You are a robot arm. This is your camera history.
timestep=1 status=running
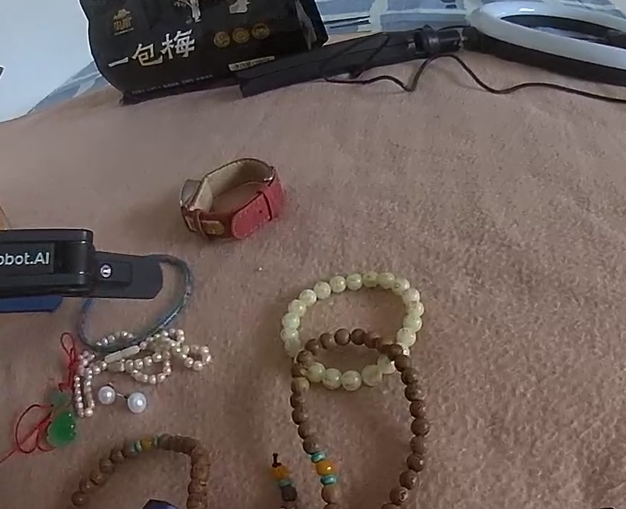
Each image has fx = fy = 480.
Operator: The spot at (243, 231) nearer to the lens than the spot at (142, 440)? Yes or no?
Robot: No.
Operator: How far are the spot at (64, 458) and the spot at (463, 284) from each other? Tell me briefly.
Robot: approx 19.8 centimetres
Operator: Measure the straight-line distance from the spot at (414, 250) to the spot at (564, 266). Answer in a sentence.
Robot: The distance is about 7.3 centimetres.
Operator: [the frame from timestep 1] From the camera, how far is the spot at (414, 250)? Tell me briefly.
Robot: About 22.8 centimetres.
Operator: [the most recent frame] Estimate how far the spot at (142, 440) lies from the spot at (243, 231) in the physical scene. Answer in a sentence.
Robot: It's about 12.4 centimetres.
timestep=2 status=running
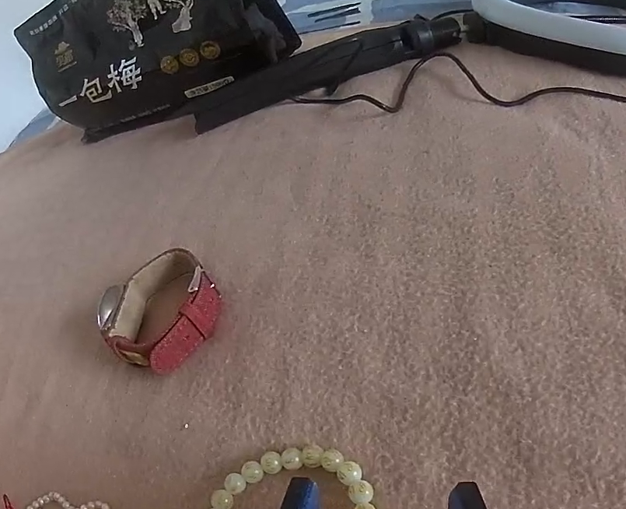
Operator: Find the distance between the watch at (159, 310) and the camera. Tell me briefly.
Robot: About 22.8 centimetres from the camera.
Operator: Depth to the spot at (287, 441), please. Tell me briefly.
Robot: Depth: 16.0 centimetres.
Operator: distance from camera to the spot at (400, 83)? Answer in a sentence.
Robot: The depth is 31.7 centimetres.
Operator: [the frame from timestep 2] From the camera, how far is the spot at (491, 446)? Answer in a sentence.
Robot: That's 13.5 centimetres.
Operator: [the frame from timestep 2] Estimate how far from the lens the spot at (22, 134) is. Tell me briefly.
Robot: Maybe 69.5 centimetres.
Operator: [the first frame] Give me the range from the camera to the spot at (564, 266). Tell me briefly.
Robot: 20.2 centimetres or so.
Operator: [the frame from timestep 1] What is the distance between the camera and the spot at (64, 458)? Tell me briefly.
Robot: Roughly 18.2 centimetres.
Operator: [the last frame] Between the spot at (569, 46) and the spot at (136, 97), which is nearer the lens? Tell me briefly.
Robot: The spot at (569, 46).
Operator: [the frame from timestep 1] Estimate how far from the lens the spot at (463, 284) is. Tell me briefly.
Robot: Roughly 20.7 centimetres.
